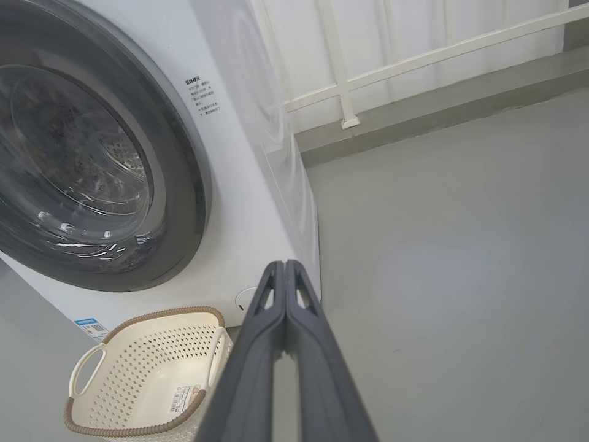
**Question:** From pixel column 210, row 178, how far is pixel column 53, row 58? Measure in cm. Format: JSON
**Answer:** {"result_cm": 22.2}

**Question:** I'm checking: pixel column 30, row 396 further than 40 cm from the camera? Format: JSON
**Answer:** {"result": true}

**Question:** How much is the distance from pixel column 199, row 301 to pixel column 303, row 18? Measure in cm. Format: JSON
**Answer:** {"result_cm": 90.4}

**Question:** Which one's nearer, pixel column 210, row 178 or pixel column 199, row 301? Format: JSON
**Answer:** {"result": "pixel column 210, row 178"}

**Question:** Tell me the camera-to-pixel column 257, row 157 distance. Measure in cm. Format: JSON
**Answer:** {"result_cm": 40.3}

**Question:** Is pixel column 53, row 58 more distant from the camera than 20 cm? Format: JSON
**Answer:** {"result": true}

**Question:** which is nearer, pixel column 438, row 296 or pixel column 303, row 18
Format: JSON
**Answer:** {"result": "pixel column 438, row 296"}

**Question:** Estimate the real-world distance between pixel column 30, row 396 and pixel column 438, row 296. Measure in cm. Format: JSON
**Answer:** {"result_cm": 95.5}

